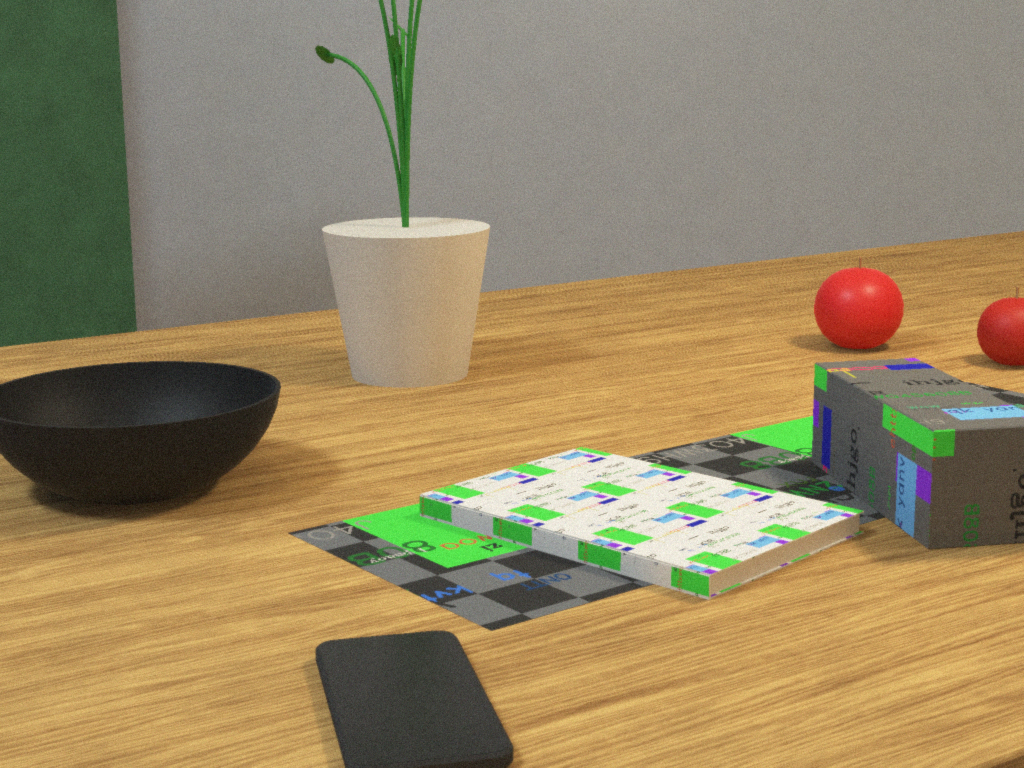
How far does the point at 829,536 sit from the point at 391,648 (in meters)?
0.30

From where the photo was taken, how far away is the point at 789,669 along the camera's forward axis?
0.77 metres

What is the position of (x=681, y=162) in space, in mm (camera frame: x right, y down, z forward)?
(405, -529, 3843)

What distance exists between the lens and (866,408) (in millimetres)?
1018

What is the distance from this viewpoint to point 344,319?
1.38 m

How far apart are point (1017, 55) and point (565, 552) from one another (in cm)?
322.6

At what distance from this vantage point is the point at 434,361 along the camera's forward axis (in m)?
1.37

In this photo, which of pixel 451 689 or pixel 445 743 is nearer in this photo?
pixel 445 743

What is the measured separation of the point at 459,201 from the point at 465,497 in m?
2.90

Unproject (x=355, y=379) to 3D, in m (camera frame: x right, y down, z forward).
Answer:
(-0.136, -0.004, 1.398)

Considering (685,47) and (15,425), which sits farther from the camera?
(685,47)

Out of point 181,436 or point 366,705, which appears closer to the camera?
point 366,705

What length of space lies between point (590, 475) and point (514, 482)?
5.2 centimetres

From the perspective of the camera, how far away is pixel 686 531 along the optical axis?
0.93 meters

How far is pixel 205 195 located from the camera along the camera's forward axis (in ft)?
12.58

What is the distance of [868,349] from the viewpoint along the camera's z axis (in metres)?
1.51

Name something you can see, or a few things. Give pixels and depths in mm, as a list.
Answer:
- bowl (134, 449): 982 mm
- phone (410, 703): 712 mm

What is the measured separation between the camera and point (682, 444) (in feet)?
3.86
